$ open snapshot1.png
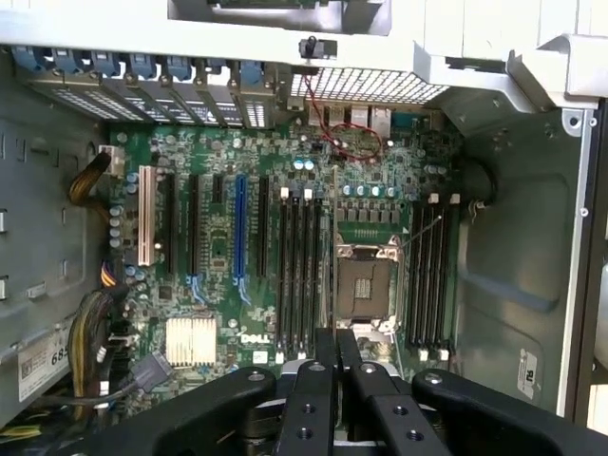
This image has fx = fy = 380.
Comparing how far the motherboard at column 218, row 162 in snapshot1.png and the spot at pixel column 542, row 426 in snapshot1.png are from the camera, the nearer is the spot at pixel column 542, row 426 in snapshot1.png.
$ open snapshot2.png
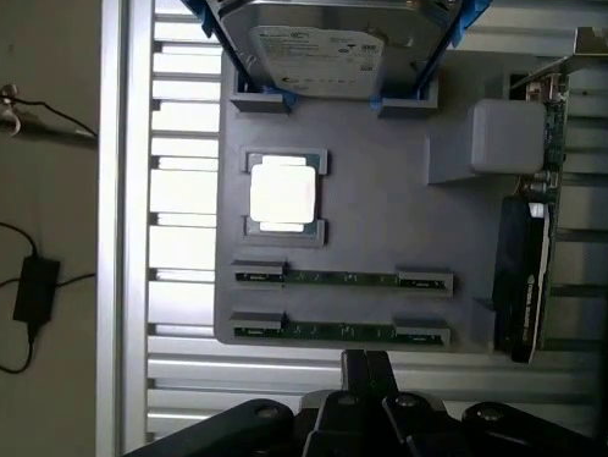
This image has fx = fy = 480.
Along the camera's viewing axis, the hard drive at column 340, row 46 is 22 cm out.
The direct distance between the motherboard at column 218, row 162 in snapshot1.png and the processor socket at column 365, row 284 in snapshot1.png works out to 18 cm.
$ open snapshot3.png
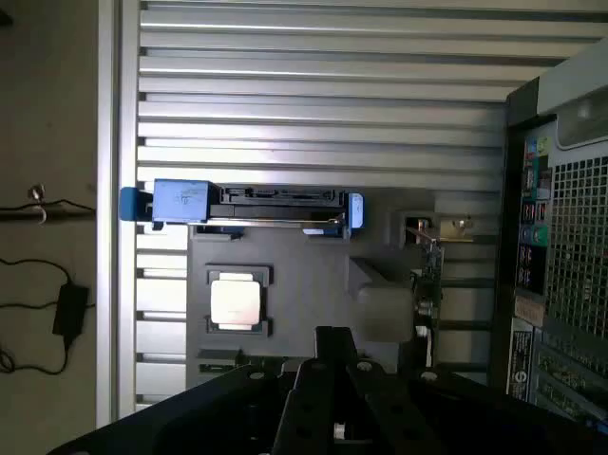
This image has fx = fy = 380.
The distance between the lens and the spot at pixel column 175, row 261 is 34 cm.
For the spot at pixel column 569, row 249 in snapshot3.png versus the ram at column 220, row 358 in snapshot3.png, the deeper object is the ram at column 220, row 358 in snapshot3.png.
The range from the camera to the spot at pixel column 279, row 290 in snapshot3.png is 33 cm.
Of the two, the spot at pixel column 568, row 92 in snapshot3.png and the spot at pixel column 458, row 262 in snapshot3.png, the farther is the spot at pixel column 458, row 262 in snapshot3.png.
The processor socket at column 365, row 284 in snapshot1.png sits 35 cm from the camera.
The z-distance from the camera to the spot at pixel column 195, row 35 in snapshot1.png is 18 cm.
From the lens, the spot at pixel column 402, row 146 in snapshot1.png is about 35 cm away.
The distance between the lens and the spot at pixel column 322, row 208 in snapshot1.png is 34 cm.
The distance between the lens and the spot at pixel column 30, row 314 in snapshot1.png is 24 cm.
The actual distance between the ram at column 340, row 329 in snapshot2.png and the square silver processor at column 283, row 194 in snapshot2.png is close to 10 cm.
